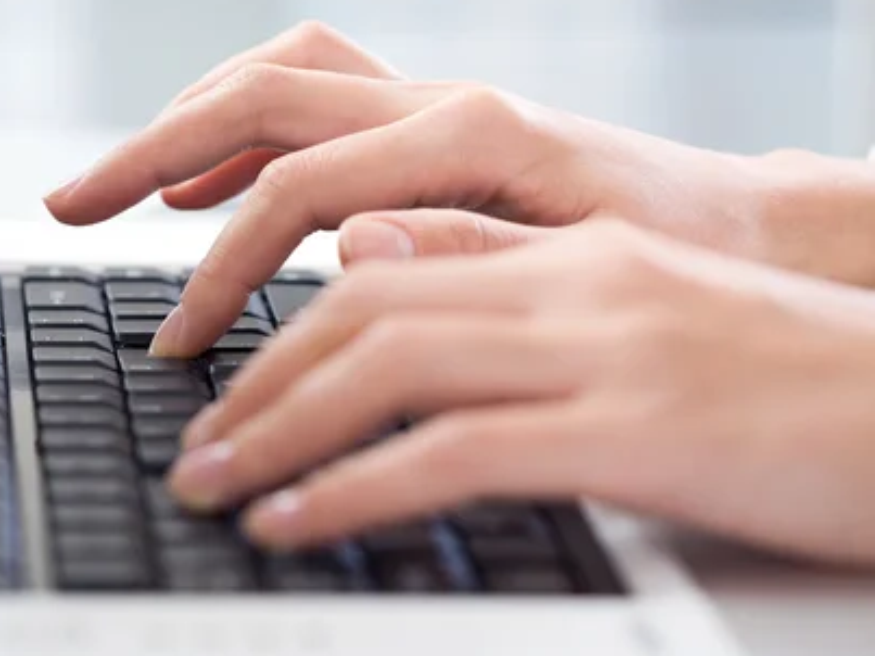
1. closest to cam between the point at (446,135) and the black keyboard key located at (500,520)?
The black keyboard key located at (500,520)
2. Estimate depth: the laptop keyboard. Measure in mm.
Roughly 568 mm
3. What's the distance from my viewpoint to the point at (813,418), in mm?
Roughly 530 mm
